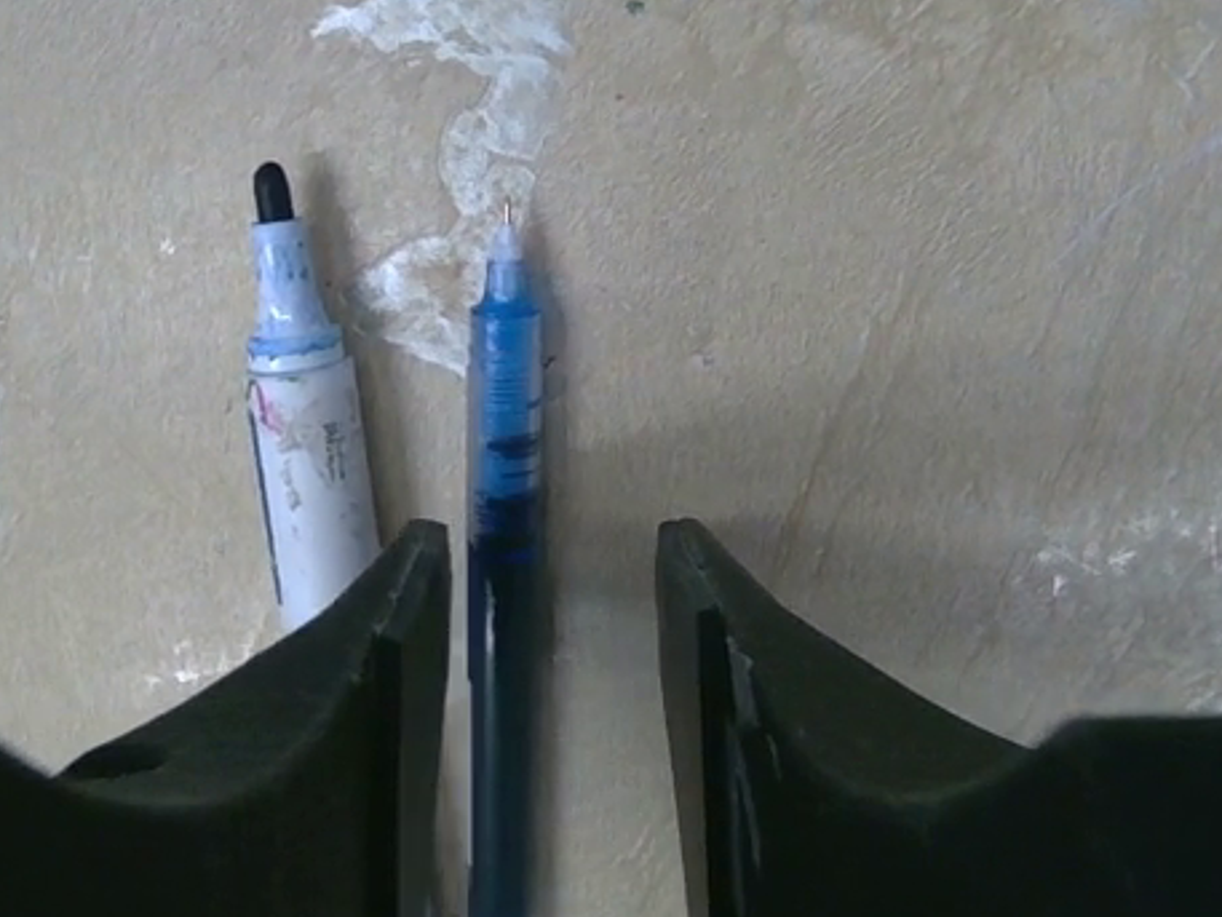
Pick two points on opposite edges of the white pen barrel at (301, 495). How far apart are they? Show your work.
True size ≈ 1.4 cm
Endpoints: (262, 502), (370, 485)
Size in pixels = √((370 - 262)² + (502 - 485)²) = 109 px
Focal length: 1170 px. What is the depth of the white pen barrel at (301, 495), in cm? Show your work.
Distance from the camera = focal length × true size / size in pixels = 1170 × 1.4 / 109 = 15.0 cm
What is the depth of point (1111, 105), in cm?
13.5
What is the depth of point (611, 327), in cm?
15.2
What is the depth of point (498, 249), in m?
0.15
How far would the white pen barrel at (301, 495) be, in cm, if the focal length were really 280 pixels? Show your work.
Distance from the camera = focal length × true size / size in pixels = 280 × 1.4 / 109 = 3.6 cm
